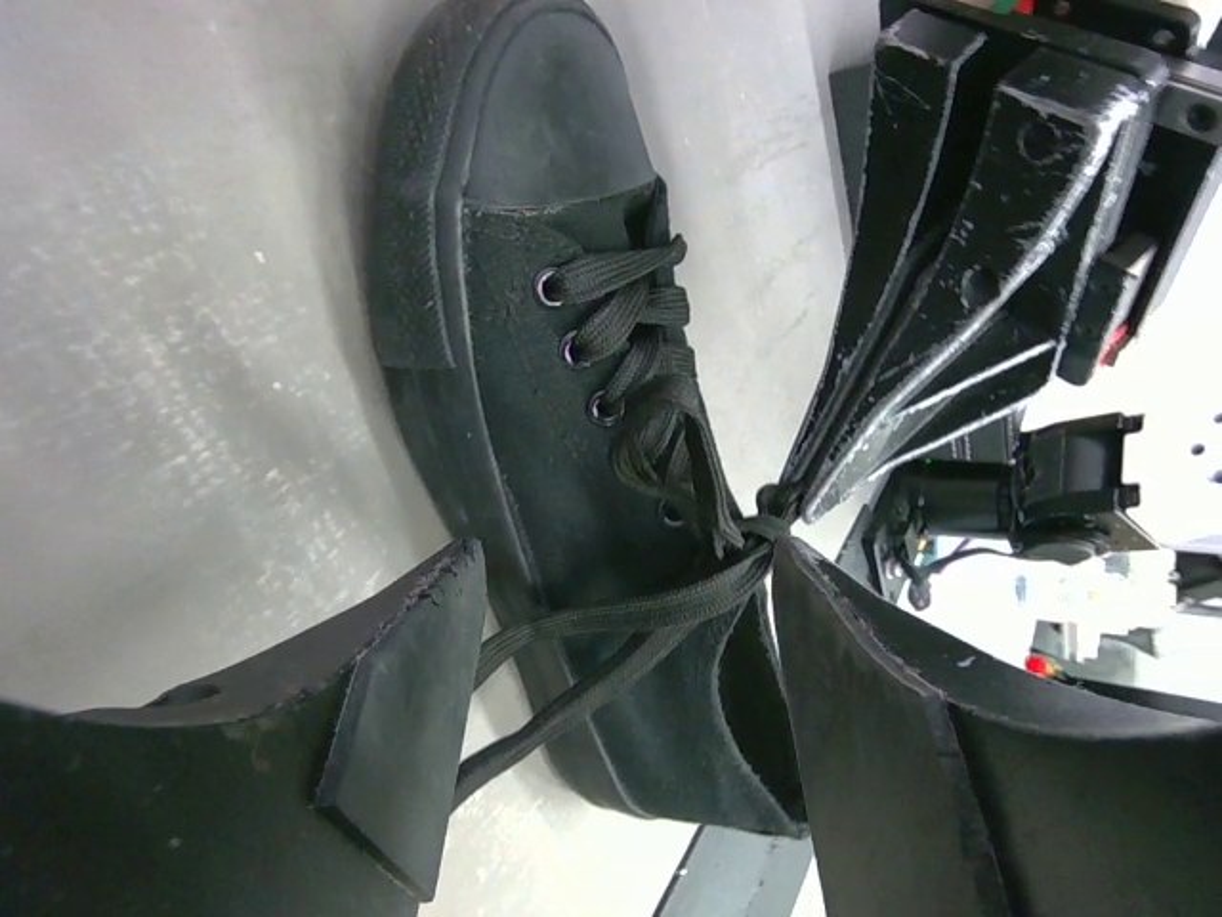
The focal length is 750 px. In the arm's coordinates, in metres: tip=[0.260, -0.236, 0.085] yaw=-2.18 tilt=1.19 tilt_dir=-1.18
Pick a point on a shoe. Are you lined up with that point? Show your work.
Shoe: pixel (527, 306)
Spot straight below the gripper: (403, 538)
Gap right in the image ~ 0.005 m
Gap up in the image ~ 0.055 m
Image right, in the arm's axes = (cos(yaw), sin(yaw)) = (cos(-2.18), sin(-2.18)) = (-0.572, -0.820)
Image up, in the arm's axes = (-sin(yaw), cos(yaw)) = (0.820, -0.572)
Move = gap right * image right + gap up * image up = 0.005 * (-0.572, -0.820) + 0.055 * (0.820, -0.572) = (0.042, -0.036) m
Goal = tip + move = (0.260, -0.236) + (0.042, -0.036) = (0.302, -0.272) m
Distance to move = sqrt(0.042**2 + (-0.036)**2) = 0.055 m
Lined up (within 0.02 m)? 0.055 >= 0.02, so no
